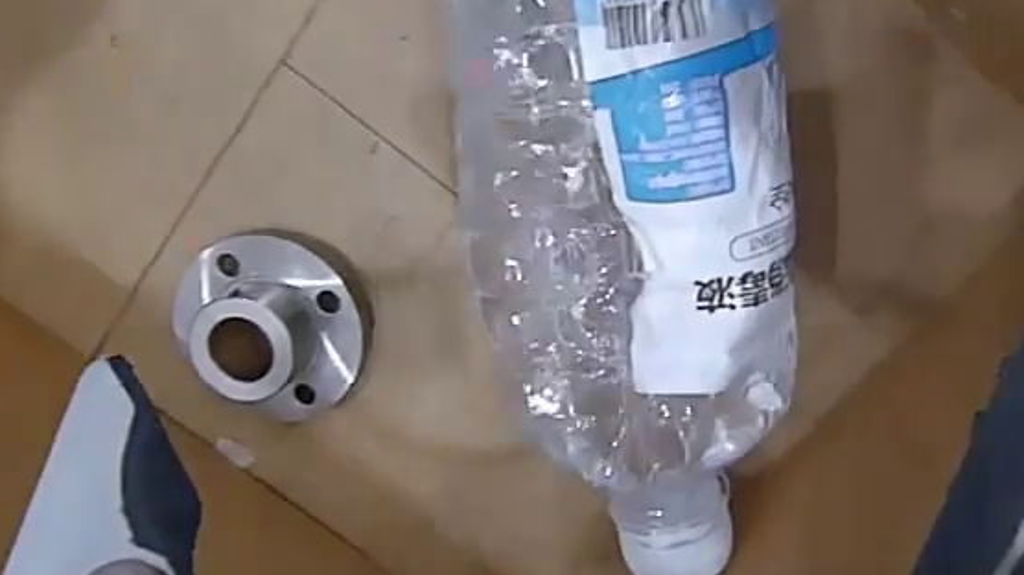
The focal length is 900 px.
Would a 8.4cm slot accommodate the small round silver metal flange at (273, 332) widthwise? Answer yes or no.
Yes.
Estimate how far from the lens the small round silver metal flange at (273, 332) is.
Roughly 24.4cm.
